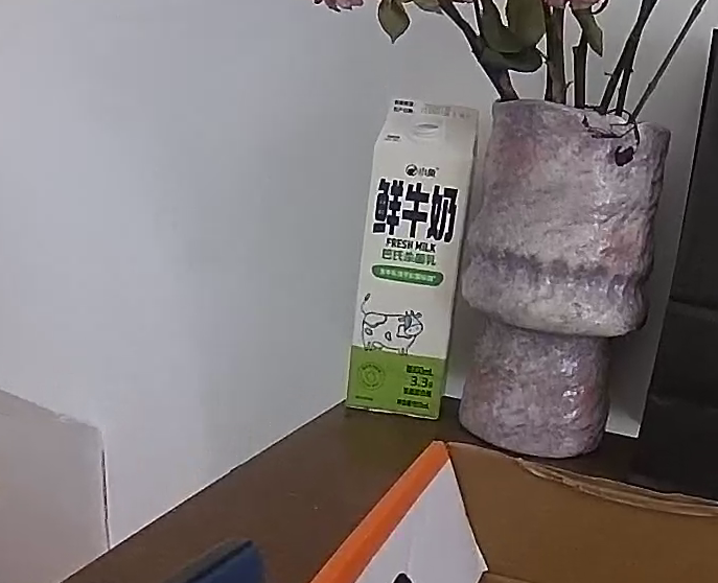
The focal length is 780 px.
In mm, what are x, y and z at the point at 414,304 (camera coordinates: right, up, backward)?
(40, -9, -563)

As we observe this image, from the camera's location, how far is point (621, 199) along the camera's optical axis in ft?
1.566

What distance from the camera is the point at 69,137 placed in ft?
2.695

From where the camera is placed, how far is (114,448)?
85.6cm

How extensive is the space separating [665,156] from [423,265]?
0.610 feet

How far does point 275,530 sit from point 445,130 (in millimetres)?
305

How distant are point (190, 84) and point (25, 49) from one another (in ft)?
0.882

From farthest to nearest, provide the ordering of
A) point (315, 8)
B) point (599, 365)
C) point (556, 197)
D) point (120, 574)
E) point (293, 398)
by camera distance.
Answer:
1. point (293, 398)
2. point (315, 8)
3. point (599, 365)
4. point (556, 197)
5. point (120, 574)

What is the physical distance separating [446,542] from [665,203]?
331 millimetres

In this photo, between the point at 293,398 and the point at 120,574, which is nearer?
the point at 120,574

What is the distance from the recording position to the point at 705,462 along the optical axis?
0.464m

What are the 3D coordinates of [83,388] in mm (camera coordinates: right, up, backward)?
(-323, -105, -863)

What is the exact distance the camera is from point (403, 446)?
526 mm

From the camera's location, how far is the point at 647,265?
0.505m

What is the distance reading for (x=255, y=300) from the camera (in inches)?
29.14

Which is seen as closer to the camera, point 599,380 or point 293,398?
point 599,380

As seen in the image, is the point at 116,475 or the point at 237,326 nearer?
the point at 237,326

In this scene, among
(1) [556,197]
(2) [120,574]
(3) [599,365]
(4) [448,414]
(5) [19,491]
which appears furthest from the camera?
(5) [19,491]

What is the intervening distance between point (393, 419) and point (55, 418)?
19.94 inches

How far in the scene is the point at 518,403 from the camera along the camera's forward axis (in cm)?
52.5

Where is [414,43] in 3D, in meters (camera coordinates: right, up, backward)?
(0.041, 0.210, -0.638)

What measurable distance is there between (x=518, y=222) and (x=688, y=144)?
0.506ft

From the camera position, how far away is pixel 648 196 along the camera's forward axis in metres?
0.490
